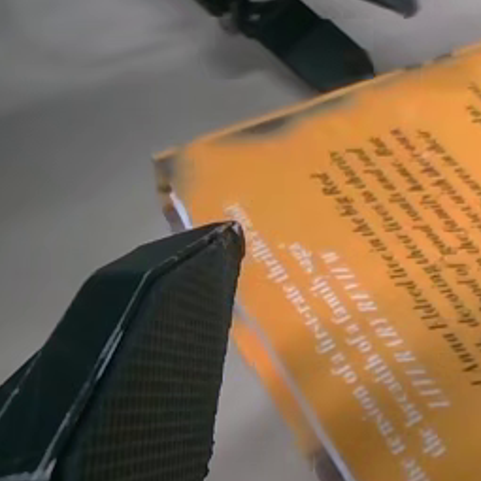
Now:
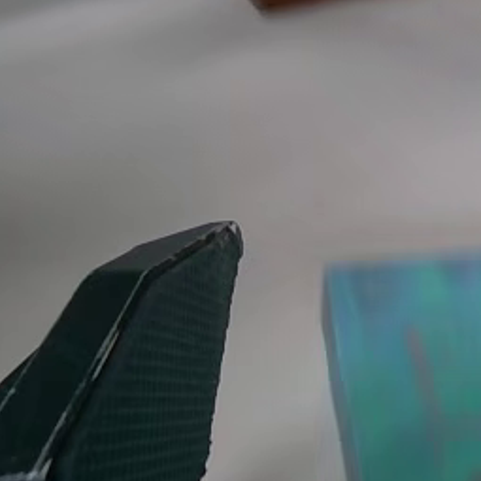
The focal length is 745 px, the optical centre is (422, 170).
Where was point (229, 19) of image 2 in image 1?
out of view
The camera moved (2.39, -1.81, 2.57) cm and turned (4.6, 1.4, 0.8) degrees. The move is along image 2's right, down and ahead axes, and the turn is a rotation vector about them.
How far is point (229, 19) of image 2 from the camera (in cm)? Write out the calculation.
Match in image 1: out of view, so can't triangulate
Estimated depth ≈ 43.0 cm
